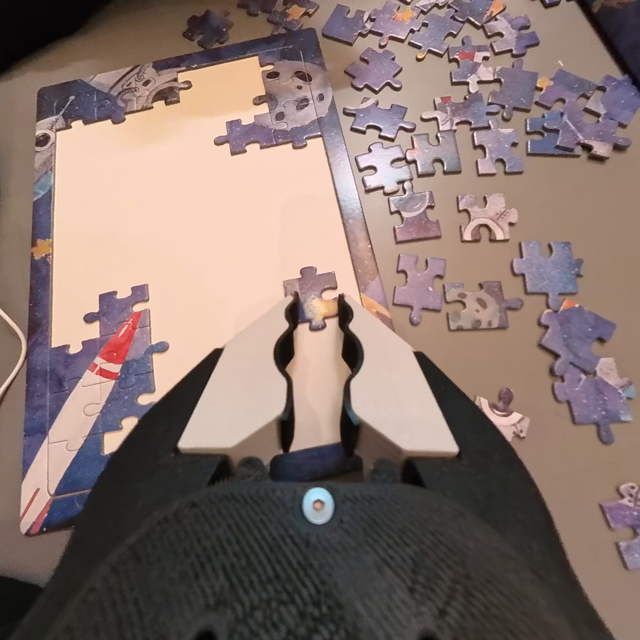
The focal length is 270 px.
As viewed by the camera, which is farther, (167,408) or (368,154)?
(368,154)

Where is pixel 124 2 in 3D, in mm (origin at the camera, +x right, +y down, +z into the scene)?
(-160, -259, 220)

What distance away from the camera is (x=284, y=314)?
4.47 inches

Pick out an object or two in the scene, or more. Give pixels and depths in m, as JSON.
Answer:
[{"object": "puzzle tray", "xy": [194, 207], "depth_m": 0.176}]

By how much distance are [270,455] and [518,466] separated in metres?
0.06

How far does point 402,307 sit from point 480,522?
0.12m

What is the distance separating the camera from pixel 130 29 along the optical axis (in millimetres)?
213

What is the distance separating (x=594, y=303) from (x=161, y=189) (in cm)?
27.1

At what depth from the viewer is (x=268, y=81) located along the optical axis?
19.3 cm

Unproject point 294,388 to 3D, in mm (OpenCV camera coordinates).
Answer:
(-14, 37, 147)

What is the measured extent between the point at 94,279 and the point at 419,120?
236 mm

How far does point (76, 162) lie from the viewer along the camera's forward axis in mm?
189

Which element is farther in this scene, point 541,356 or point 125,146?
point 125,146

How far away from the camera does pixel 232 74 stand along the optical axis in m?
0.20

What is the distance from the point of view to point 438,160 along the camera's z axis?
173 millimetres

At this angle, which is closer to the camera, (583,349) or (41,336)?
(583,349)

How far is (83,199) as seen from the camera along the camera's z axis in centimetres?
18.2

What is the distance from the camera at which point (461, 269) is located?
0.515ft
